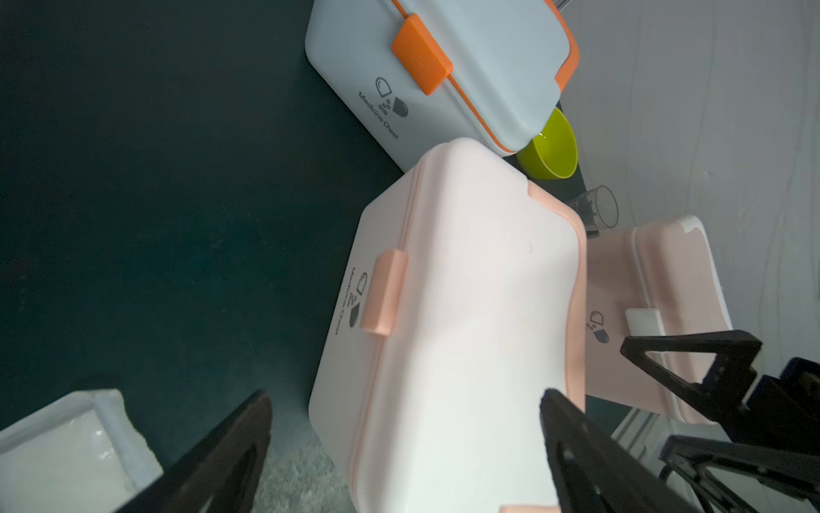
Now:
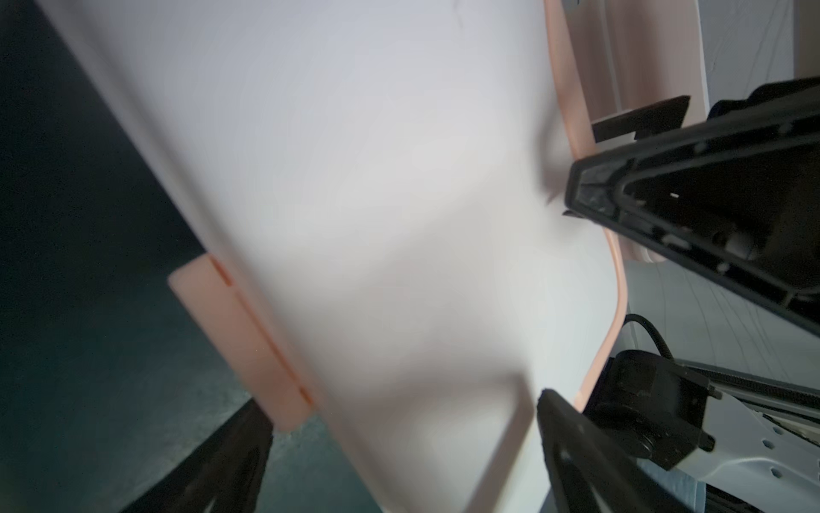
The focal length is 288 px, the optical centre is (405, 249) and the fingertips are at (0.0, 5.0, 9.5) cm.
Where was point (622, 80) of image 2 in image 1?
[649, 288]
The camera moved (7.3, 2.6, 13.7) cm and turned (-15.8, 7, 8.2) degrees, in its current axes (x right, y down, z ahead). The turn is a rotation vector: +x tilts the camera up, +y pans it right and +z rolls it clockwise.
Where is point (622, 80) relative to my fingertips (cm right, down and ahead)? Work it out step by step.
In image 1: (649, 288)
Lens distortion: small, but non-square pixels can throw off triangulation
Depth by eye ≈ 20.9 cm
Right of the camera ≈ 15.8 cm
Down from the camera ≈ -11.5 cm
Offset = (right, down, depth) - fingertips = (15.8, -11.5, 20.9) - (0.0, 5.0, 9.5) = (15.8, -16.5, 11.4) cm
Is that point where the fingertips would close? no
